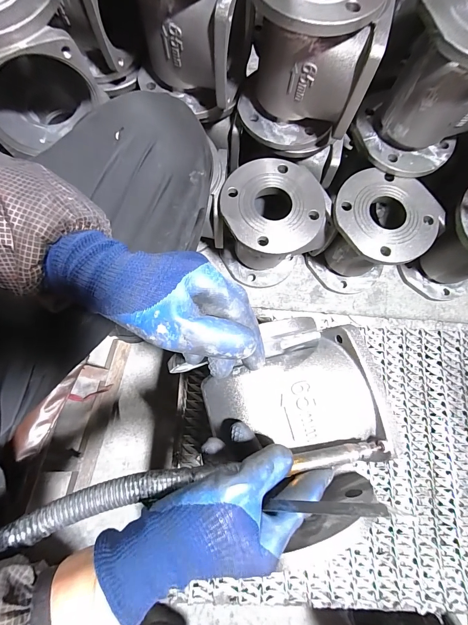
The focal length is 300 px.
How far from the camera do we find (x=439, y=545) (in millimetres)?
403

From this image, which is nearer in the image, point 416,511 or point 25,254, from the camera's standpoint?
point 25,254

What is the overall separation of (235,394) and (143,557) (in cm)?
14.3

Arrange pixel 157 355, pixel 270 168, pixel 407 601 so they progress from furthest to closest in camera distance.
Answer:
pixel 157 355 > pixel 270 168 > pixel 407 601

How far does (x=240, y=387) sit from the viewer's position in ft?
0.968

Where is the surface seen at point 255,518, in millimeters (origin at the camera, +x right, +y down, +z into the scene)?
(15, 141, 204)

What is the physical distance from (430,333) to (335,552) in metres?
0.343

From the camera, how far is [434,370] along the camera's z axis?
45.7cm

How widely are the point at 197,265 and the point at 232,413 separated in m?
0.160

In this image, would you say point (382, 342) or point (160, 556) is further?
point (382, 342)

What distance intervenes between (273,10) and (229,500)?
19.68 inches

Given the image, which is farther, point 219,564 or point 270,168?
point 270,168

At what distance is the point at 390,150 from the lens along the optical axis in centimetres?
51.7

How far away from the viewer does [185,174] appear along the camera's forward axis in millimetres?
274

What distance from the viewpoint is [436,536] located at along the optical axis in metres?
0.406

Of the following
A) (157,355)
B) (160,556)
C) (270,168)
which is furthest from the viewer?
(157,355)

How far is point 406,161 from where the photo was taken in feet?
1.698

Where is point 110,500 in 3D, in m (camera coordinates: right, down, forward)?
(-0.094, 0.143, 0.225)

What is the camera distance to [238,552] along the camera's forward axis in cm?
19.3

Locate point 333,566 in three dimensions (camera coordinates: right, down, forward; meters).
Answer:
(0.132, 0.337, 0.393)

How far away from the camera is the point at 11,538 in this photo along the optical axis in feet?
0.686

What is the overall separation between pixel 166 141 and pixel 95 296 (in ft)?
0.490

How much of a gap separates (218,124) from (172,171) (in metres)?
0.398
